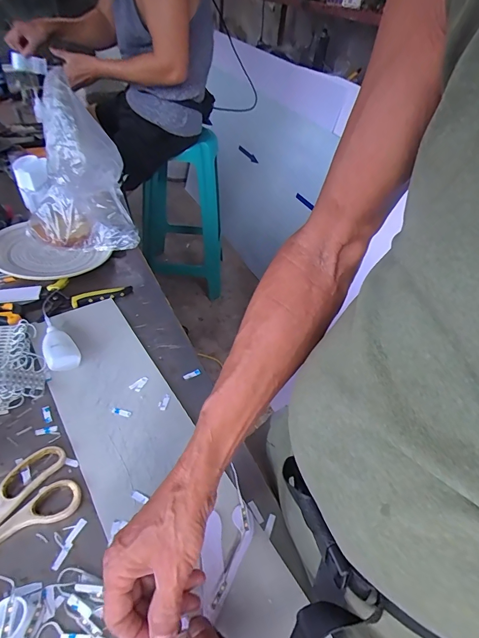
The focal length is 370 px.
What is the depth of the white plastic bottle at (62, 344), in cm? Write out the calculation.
Opposite edges: (45, 315), (59, 371)
Physical span parallel to the image plane ≈ 8.5 cm
Span in the image = √((59 - 45)² + (371 - 315)²) = 58 px
Distance = focal length × physical span / span in the image = 370 × 8.5 / 58 = 54.2 cm
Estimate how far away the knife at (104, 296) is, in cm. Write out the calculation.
Opposite edges: (70, 303), (132, 287)
Physical span parallel to the image plane ≈ 11.2 cm
Span in the image = √((132 - 70)² + (303 - 287)²) = 64 px
Distance = focal length × physical span / span in the image = 370 × 11.2 / 64 = 64.8 cm
